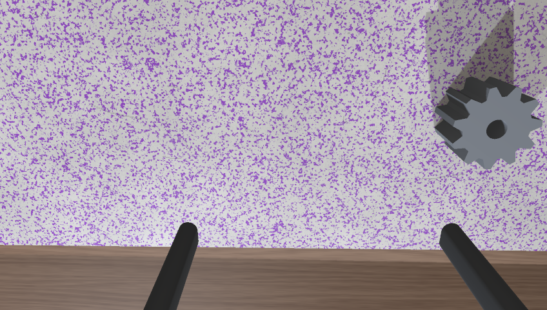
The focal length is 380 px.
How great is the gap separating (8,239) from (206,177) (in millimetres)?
124

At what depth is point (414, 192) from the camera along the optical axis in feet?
0.658

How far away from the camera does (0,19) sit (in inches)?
6.80

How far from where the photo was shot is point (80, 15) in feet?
0.561

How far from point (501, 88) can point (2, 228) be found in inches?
10.49

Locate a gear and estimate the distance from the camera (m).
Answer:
(479,117), 0.161 m

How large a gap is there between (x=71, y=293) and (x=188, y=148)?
0.127 meters

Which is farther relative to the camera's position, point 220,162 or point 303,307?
point 303,307

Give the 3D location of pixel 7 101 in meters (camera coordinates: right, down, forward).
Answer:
(-0.131, -0.026, 0.187)

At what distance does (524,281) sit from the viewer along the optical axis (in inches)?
8.73

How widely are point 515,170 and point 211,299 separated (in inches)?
7.27

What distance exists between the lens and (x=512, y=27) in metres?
0.168

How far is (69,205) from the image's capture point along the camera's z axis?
0.209m

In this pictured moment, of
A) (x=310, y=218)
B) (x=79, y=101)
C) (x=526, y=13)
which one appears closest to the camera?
(x=526, y=13)

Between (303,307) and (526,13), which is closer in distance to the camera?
(526,13)

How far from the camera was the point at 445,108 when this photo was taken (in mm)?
178

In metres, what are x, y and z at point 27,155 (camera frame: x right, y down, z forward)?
(-0.128, 0.000, 0.198)

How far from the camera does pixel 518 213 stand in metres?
0.204
